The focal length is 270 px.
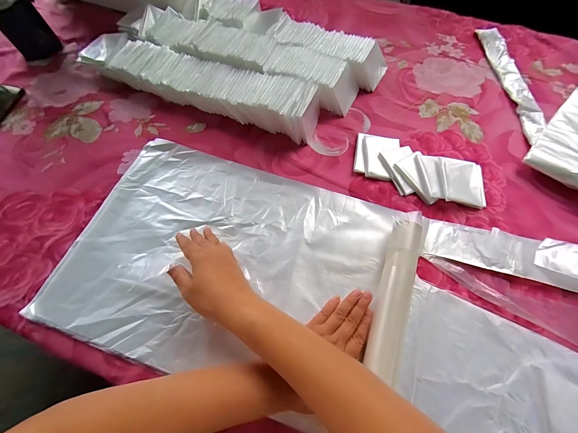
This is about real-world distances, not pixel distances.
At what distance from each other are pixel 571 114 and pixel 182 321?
74.6cm

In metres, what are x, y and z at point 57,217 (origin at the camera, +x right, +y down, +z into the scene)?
(-0.349, 0.001, 0.405)

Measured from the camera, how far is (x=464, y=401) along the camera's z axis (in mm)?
308

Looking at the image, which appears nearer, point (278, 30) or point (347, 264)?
point (347, 264)

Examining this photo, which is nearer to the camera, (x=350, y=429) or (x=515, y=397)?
(x=350, y=429)

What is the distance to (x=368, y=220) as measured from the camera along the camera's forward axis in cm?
40.2

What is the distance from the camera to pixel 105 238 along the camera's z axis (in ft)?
1.287

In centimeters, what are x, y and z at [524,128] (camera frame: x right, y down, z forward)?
(42.4, -15.9, 48.4)

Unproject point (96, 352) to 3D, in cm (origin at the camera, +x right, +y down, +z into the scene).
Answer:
(-24.0, 16.9, 33.4)

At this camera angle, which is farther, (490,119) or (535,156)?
(490,119)

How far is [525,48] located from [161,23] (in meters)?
0.774

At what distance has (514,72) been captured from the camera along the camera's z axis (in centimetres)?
54.2

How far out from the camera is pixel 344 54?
0.507 metres

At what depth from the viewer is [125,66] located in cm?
49.1

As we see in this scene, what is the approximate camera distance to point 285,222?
407 mm

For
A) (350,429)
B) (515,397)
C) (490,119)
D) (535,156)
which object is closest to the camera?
(350,429)

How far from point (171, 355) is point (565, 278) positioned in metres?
0.519

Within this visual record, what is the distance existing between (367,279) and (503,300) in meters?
0.173

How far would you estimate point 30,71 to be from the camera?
0.526 m

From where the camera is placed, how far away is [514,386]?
1.030ft

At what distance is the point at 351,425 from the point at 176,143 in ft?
1.504

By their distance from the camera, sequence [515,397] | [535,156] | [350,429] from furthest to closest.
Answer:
[535,156] → [515,397] → [350,429]

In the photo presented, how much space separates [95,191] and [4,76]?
13.69 inches
